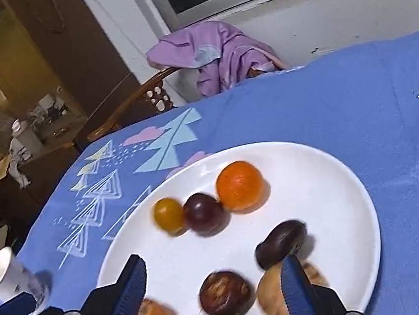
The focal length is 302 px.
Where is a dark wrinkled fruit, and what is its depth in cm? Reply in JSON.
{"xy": [281, 243], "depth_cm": 20.7}
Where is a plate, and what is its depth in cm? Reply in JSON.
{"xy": [335, 204], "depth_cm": 23.9}
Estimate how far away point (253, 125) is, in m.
0.395
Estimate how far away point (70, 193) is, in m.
0.536
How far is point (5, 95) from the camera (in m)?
1.210
